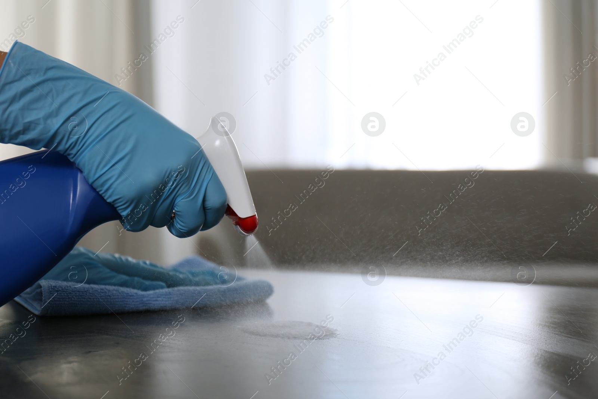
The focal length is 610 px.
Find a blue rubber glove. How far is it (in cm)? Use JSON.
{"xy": [132, 272], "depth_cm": 60.4}
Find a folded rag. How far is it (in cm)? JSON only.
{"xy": [140, 300], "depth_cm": 50.9}
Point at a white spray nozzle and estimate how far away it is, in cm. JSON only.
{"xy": [230, 175], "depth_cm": 42.6}
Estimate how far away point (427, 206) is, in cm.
74.5
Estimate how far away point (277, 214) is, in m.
0.785
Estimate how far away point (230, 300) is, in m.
0.545
